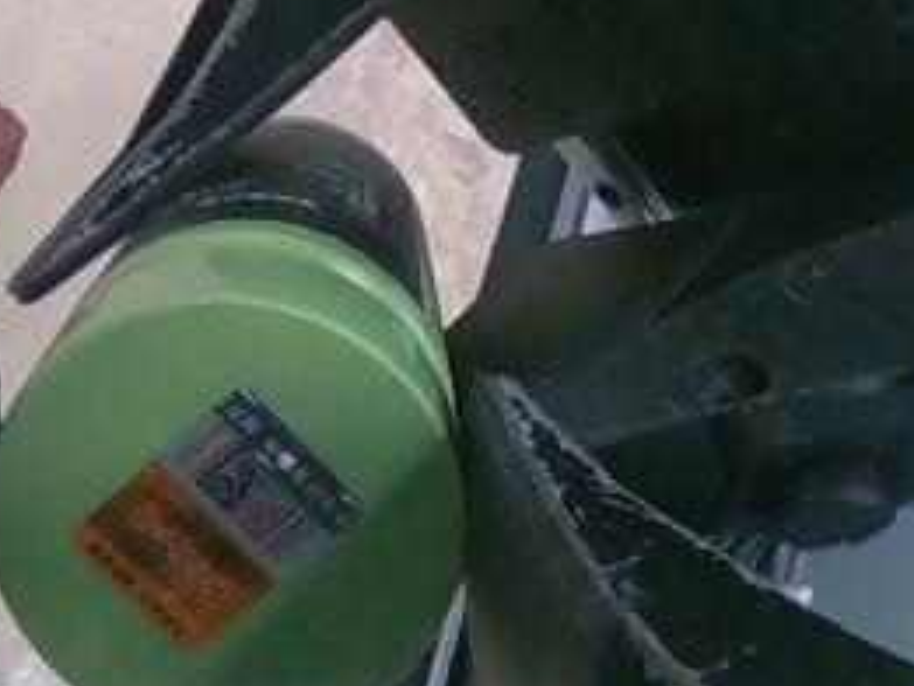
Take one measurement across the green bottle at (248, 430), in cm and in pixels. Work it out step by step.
Actual size ≈ 4.5 cm
Edge pixels: (1, 430), (449, 430)
Apparent size = 449 - 1 = 448 px
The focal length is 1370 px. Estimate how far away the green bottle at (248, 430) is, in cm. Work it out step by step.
Depth = focal length · actual size / apparent size = 1370 · 4.5 / 448 = 13.8 cm
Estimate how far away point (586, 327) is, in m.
0.190
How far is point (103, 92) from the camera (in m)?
0.455
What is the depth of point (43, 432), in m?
0.138
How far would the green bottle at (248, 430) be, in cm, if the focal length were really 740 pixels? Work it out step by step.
Depth = focal length · actual size / apparent size = 740 · 4.5 / 448 = 7.4 cm
